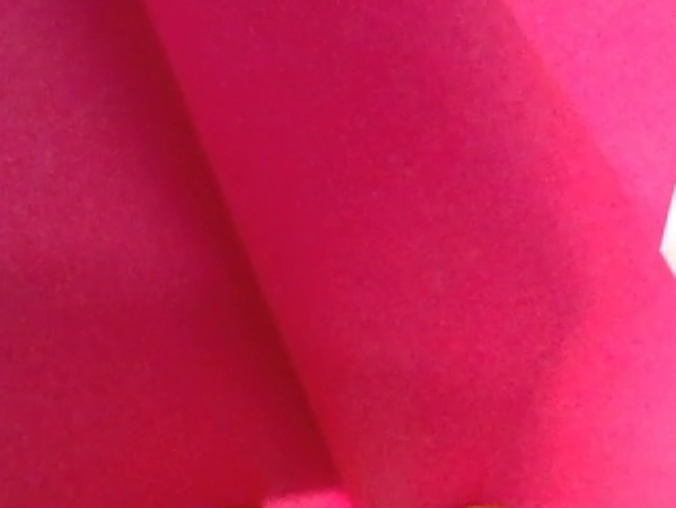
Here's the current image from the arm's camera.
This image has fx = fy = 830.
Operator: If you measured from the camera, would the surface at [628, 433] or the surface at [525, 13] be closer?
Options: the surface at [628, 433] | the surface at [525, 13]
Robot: the surface at [525, 13]
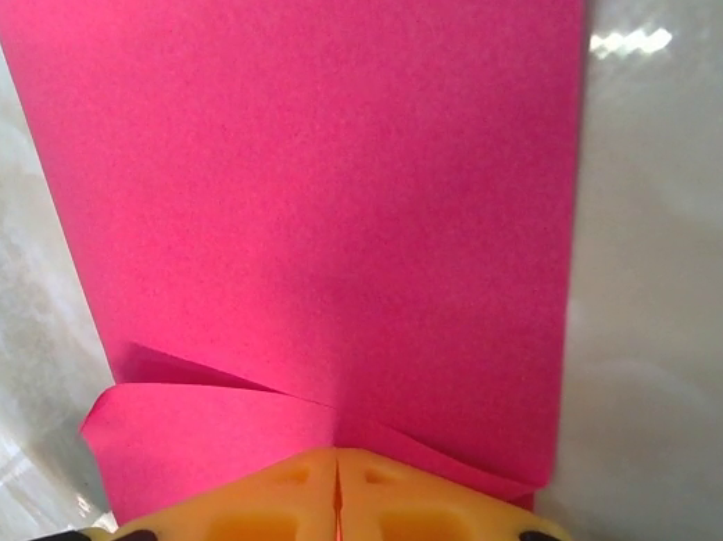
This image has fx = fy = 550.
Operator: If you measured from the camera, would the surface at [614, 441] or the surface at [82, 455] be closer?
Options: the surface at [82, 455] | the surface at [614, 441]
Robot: the surface at [614, 441]
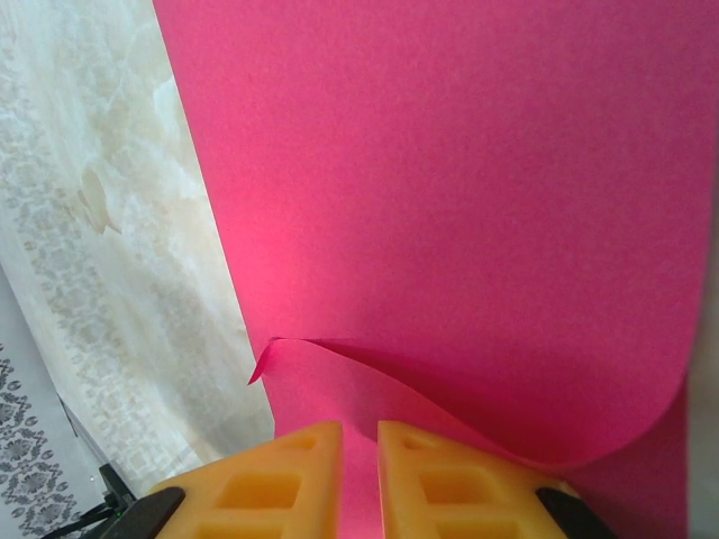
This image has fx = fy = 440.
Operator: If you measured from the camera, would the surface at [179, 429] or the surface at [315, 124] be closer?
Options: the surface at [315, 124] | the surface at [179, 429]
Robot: the surface at [315, 124]
